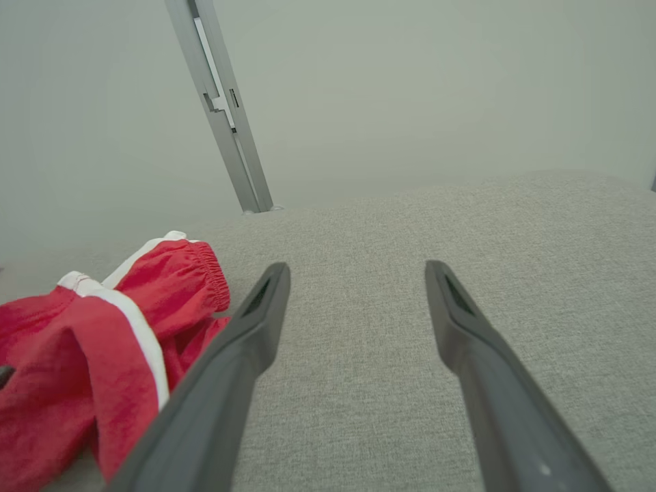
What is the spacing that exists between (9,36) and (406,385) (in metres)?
0.907

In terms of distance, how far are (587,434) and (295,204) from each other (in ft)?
2.268

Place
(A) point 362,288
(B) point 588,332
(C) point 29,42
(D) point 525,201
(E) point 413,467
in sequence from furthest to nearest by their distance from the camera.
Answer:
1. (C) point 29,42
2. (D) point 525,201
3. (A) point 362,288
4. (B) point 588,332
5. (E) point 413,467

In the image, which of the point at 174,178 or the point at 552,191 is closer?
the point at 552,191

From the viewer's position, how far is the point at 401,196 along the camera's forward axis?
436mm

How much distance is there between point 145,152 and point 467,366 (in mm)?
817

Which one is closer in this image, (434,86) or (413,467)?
(413,467)

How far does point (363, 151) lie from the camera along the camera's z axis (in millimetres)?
723

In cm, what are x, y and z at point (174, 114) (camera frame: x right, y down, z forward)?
(-31.0, -26.7, 69.6)

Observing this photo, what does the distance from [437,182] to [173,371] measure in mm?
685

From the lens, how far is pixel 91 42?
0.631 meters

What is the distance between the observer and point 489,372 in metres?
0.069

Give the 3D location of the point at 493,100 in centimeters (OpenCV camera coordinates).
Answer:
(33.5, -29.5, 66.0)

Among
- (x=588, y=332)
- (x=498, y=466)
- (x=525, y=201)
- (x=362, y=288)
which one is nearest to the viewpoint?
(x=498, y=466)

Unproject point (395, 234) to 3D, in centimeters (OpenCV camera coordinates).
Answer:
(7.1, -1.1, 34.5)

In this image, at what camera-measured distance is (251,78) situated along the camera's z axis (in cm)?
65.7

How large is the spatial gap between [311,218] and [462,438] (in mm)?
291

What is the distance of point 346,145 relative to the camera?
0.718 metres

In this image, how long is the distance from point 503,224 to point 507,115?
1.540 ft

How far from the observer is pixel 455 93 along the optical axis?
0.657 m

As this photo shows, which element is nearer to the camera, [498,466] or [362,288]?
[498,466]

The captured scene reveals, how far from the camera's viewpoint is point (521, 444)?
0.056 m

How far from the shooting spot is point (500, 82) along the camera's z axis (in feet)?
2.107
